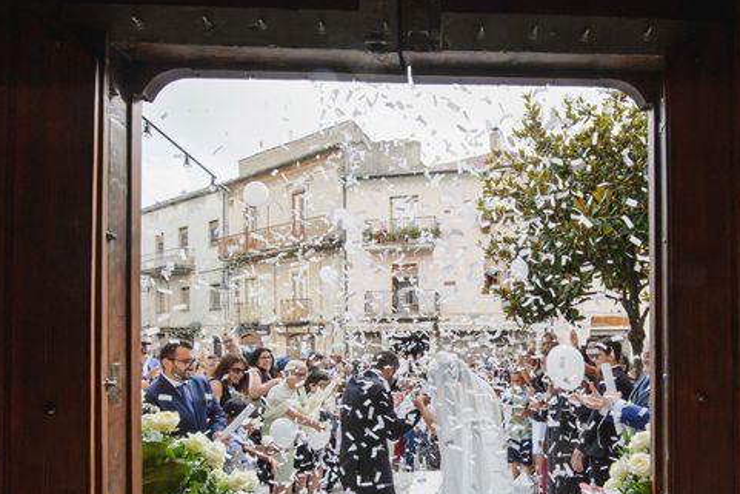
### Calculate the distance from the wooden door panel at pixel x=699, y=360 to the wooden door frame at pixel x=468, y=76. Round it.
1.2 m

### Can you estimate how far the spot at x=88, y=334 is from the spot at x=696, y=267? Round it.
1.8 m

### Estimate, in the real 3D scene, the distance from the spot at x=43, y=247 to the spot at x=682, y=225. Round it.
1.9 m

### What distance separates the spot at x=88, y=334 from the camera? Round it.
1.9 m

### what depth is the spot at x=682, y=225 at
Round it.
2.0 m

